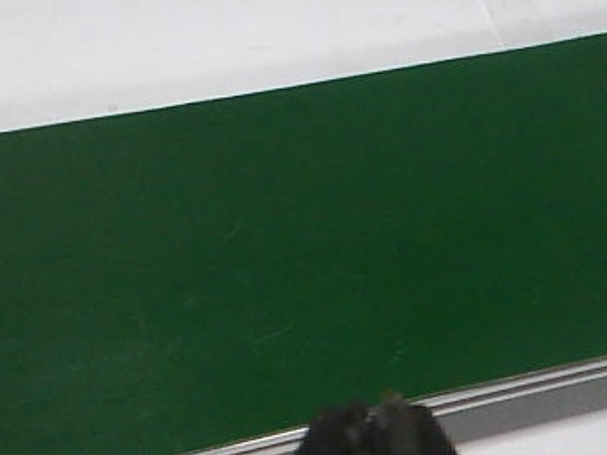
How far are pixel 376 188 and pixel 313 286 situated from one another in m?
0.051

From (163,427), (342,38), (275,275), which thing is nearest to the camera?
(163,427)

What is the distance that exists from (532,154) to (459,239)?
0.174ft

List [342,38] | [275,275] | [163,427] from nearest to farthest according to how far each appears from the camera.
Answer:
[163,427]
[275,275]
[342,38]

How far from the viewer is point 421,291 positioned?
331mm

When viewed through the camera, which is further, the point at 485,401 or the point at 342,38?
the point at 342,38

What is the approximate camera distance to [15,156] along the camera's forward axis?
0.361 metres

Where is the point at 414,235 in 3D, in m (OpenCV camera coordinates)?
(0.043, 0.003, 0.343)

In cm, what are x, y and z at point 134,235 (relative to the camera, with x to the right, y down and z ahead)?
(-6.4, 0.3, 34.3)

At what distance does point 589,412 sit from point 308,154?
16.6 centimetres

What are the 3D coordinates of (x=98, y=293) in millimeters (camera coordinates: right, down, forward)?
(-75, 24, 331)

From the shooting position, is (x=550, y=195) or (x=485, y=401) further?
(x=550, y=195)

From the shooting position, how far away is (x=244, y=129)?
0.369 m

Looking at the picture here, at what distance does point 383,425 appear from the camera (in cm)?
10.5

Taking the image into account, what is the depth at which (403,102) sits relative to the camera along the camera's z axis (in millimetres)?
376

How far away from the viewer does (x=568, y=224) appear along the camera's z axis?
345 millimetres

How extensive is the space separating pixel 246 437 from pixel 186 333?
0.045m

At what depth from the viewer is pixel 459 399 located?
12.26 inches

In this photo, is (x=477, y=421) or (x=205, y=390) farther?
(x=477, y=421)

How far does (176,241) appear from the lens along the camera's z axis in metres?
0.342

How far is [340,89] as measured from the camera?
14.96 inches

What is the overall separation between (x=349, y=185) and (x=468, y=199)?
0.158 feet

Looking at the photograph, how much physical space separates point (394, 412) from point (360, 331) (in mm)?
217
